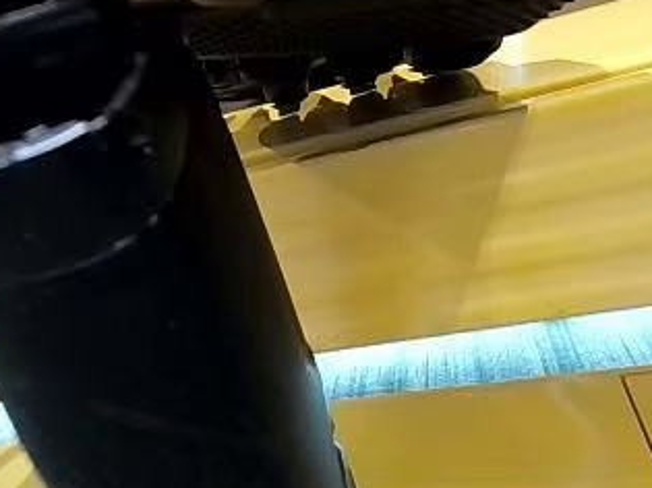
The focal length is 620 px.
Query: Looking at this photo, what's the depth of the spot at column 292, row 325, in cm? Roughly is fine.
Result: 8
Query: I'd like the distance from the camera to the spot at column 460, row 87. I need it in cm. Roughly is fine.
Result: 13
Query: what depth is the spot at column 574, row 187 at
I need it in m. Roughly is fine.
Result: 0.12
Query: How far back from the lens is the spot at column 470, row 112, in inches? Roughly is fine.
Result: 5
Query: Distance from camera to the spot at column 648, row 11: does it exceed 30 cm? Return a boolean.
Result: False
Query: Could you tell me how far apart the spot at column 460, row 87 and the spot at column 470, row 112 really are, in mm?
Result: 8
